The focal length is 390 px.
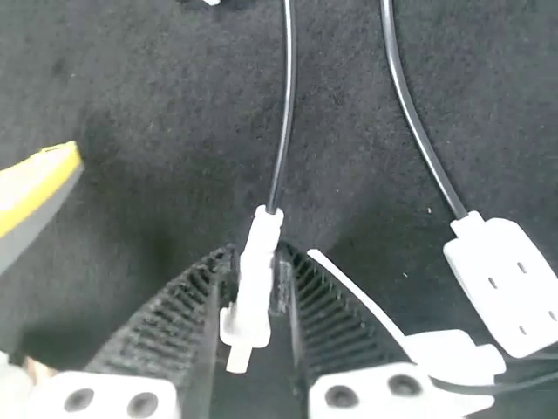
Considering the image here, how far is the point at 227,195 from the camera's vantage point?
0.616 ft

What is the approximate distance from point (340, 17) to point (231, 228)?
105 millimetres

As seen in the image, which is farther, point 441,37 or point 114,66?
point 114,66

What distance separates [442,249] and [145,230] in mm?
140

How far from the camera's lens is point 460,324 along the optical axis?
17.6 centimetres

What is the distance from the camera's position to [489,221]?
0.554 ft

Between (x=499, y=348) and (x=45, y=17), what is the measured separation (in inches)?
10.25

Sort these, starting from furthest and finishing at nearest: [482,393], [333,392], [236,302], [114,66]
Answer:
[114,66]
[482,393]
[236,302]
[333,392]

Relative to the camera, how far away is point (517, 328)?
0.15m

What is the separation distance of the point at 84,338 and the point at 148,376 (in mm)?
152

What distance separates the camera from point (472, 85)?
165 millimetres

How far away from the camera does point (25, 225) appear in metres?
0.12

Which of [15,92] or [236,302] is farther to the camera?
[15,92]

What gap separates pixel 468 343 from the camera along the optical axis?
0.17 metres

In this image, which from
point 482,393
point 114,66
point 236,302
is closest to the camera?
point 236,302

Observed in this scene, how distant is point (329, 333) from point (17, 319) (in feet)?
0.64

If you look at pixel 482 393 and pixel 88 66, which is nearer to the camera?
pixel 482 393

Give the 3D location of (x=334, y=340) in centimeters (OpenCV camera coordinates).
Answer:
(1.4, 3.1, 9.1)

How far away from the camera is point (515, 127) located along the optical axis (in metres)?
0.16

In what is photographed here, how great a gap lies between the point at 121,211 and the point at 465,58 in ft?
0.56

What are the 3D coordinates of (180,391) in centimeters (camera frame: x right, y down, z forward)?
(-1.8, 3.7, 7.8)

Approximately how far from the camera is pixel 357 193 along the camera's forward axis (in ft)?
0.58

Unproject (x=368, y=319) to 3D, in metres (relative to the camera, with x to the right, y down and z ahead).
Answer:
(0.023, 0.028, 0.096)
